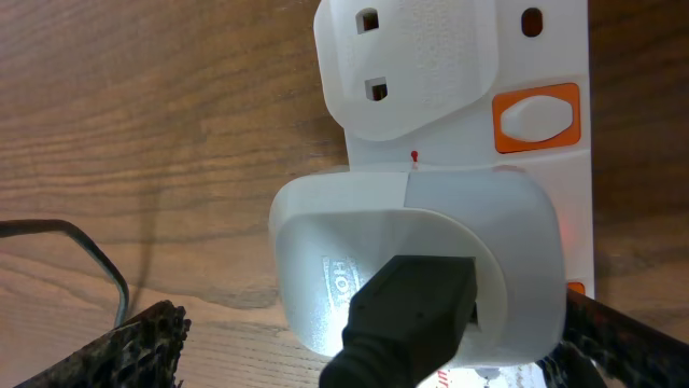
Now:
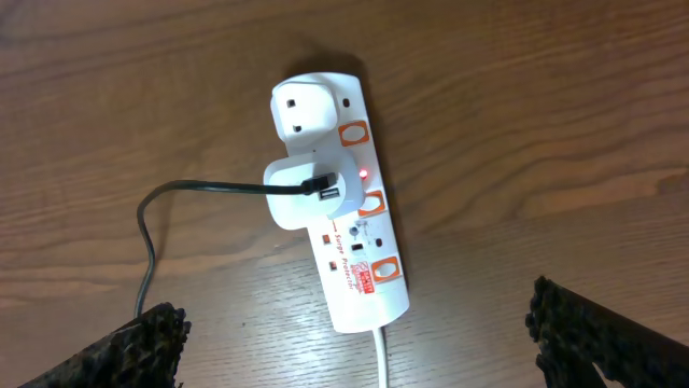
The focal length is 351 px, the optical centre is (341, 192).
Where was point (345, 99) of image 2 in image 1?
[530, 12]
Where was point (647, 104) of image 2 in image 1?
out of view
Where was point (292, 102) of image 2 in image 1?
[371, 21]
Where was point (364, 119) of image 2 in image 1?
[578, 76]
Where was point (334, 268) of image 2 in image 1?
out of view
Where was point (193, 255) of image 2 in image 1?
[185, 294]
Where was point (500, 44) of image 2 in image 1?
out of view
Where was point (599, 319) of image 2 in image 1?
on the gripper
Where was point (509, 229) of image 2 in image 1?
out of view
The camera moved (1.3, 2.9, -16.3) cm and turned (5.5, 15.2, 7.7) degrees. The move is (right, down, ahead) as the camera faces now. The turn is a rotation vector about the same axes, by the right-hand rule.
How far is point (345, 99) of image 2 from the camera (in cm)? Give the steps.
Match in image 1: (530, 12)
Lens distortion: small
With the camera's turn undone = (530, 12) rotated by (-5.5, -15.2, -7.7) degrees = (398, 51)
Parallax in x = 398 - 345 = 53 px
Pixels from centre = 398 - 341 = 57 px
Depth = (focal length · move right - pixels from centre · move ahead) / parallax = (351 · 1.3 - 57 · (-16.3)) / 53 = (456.3 - (-929.1)) / 53 = 1385.4 / 53 = 26.1 cm
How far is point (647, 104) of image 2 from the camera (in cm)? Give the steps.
Match in image 1: out of view, so can't triangulate
Estimated depth ≈ 26.4 cm
